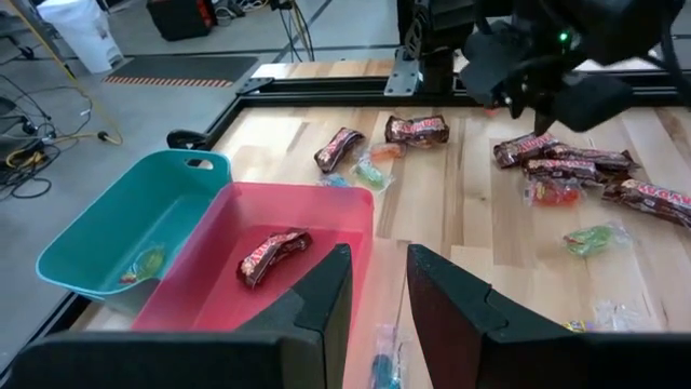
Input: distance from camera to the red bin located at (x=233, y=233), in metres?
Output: I'd say 0.433 m.
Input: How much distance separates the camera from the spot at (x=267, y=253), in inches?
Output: Close to 15.1 in.
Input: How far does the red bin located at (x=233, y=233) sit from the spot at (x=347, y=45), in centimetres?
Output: roughly 293.9 cm
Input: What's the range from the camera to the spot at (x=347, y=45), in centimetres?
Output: Depth: 303.1 cm.
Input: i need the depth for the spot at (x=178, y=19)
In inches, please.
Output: 142.2 in from the camera.
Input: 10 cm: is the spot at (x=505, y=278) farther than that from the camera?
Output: Yes
